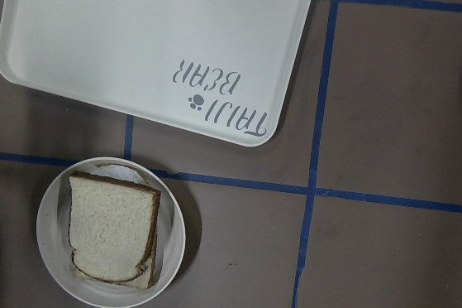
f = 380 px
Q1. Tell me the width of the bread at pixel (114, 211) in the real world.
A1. 4.4 in, roughly.

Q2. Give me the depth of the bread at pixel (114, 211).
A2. Maybe 18.7 in.

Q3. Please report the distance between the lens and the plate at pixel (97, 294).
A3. I'd say 20.3 in.

